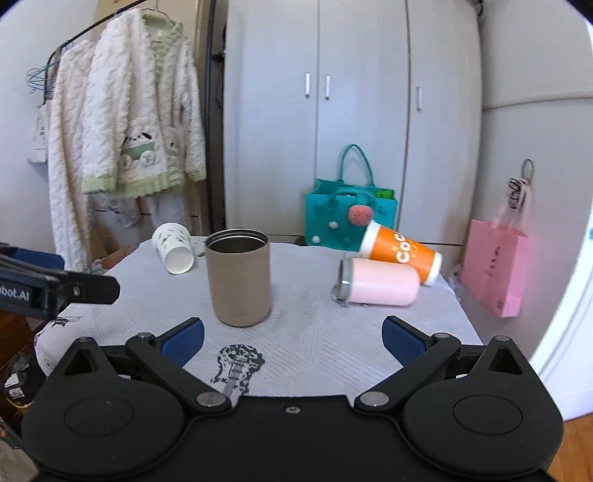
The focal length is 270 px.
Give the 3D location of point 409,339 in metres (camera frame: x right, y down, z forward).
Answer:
(0.048, 0.033, 0.101)

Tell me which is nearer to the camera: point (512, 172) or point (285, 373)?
point (285, 373)

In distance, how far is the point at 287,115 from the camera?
0.925 m

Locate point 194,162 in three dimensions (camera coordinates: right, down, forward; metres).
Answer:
(-0.359, -0.356, 0.941)

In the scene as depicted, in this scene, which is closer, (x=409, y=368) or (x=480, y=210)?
(x=409, y=368)

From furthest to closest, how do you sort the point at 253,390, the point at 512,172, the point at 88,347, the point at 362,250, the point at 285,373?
1. the point at 512,172
2. the point at 362,250
3. the point at 285,373
4. the point at 253,390
5. the point at 88,347

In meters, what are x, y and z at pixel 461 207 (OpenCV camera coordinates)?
(0.746, -0.221, 1.025)

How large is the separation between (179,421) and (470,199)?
1.289 metres

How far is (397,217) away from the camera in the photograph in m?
1.061

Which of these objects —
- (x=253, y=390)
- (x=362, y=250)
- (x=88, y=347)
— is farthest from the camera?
(x=362, y=250)

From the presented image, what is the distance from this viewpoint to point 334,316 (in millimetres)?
354

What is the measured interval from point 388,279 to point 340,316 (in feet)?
0.272

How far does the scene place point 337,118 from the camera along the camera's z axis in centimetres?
91.8

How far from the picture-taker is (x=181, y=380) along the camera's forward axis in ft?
0.203

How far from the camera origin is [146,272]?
43.6 centimetres

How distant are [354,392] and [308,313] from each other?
0.442ft

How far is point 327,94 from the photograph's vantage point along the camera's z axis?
88.3 centimetres

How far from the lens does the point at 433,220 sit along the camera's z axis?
105.8cm

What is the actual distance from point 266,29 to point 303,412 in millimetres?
1152

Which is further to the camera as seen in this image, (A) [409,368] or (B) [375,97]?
(B) [375,97]

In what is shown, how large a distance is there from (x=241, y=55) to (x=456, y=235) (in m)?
1.173

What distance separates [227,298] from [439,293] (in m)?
0.337

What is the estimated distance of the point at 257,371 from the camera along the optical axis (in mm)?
268
